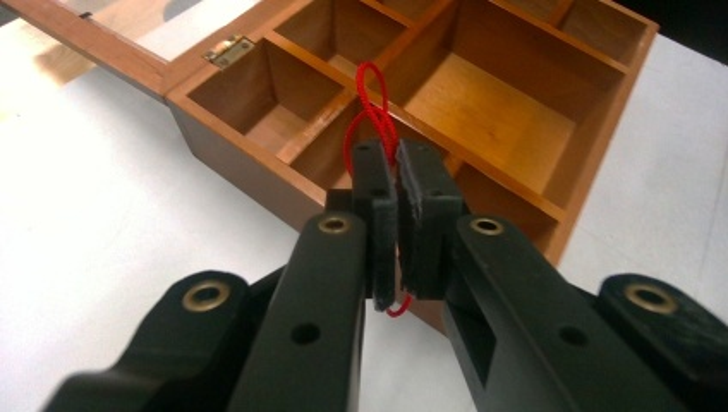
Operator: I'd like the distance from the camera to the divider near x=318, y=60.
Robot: 19.9 cm
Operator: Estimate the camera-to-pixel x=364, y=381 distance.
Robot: 17.8 cm
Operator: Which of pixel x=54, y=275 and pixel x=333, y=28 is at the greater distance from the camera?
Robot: Pixel x=333, y=28
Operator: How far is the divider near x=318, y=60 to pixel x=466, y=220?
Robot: 15.1 cm
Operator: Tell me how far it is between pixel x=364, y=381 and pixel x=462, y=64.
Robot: 23.4 cm
